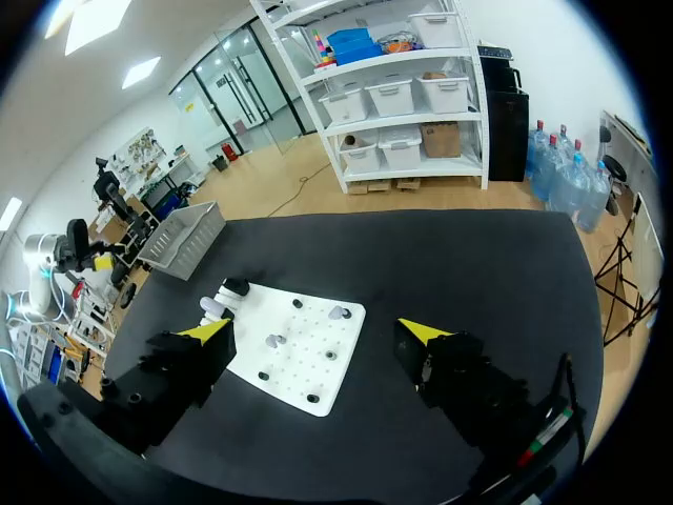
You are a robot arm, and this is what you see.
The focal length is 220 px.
As the crow flies, the surface at 205,104 to the white board at pixel 294,363 is 15.9ft.
Given the surface at 238,108 and the white board at pixel 294,363, the farther one from the lens is the surface at 238,108.
Of the surface at 352,114 and the surface at 268,107, the one sitting further away is the surface at 268,107.
The surface at 448,150 sits 4.4ft from the camera.
The z-distance from the camera to the surface at 156,128 is 10.1ft.
The distance from the camera to the surface at 337,108 is 4.3ft.
The depth at the surface at 205,104 is 10.9ft.
